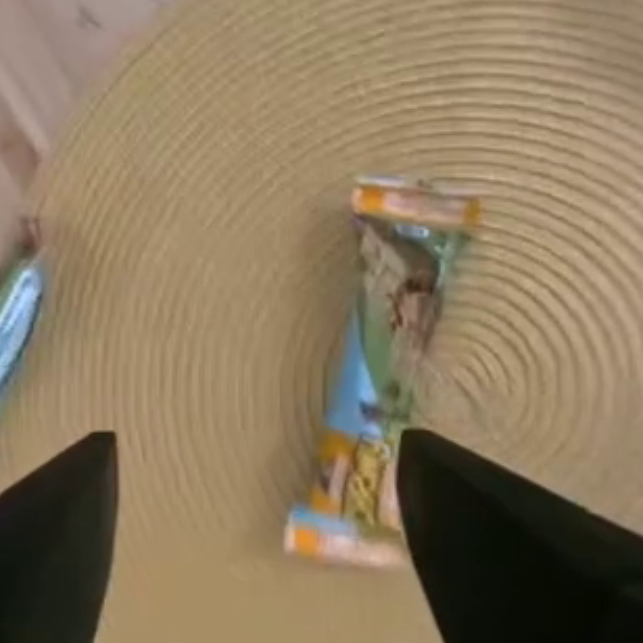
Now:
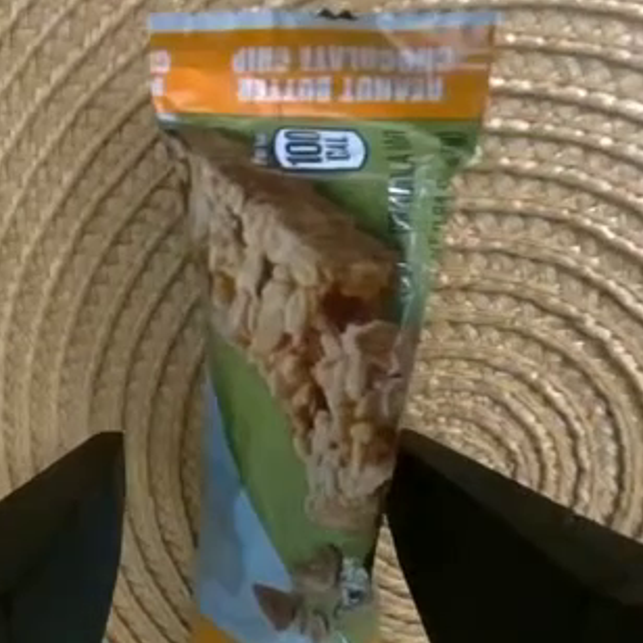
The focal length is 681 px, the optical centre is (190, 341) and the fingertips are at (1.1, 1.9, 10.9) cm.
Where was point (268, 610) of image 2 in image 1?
[363, 414]
